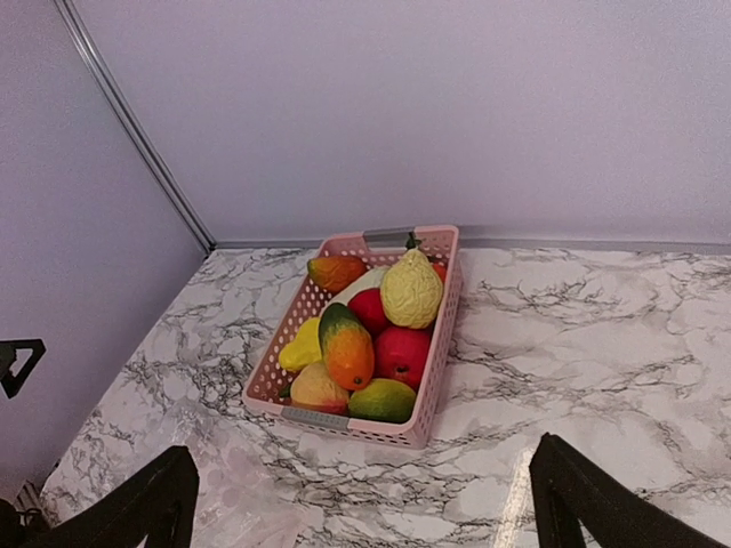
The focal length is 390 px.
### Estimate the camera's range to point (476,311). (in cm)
50.5 centimetres

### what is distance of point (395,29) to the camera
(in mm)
438 millimetres

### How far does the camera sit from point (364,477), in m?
0.389 metres

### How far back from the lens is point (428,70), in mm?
463 millimetres

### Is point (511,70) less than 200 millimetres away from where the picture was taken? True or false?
False

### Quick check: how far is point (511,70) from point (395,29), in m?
0.155 metres

